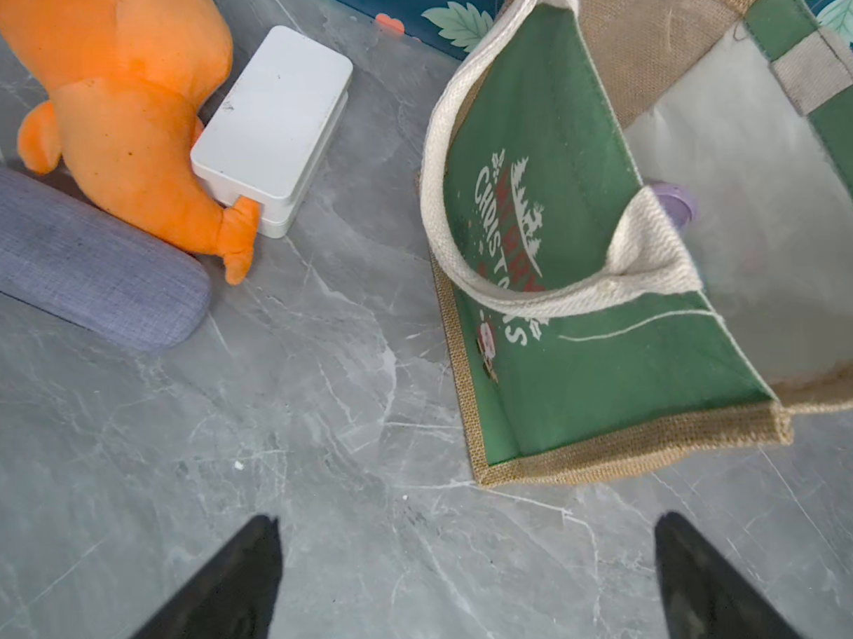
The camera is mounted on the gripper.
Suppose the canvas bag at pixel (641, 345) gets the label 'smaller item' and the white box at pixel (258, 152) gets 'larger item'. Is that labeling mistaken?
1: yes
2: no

1

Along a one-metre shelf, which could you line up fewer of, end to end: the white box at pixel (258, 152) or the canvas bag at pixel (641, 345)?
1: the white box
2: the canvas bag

2

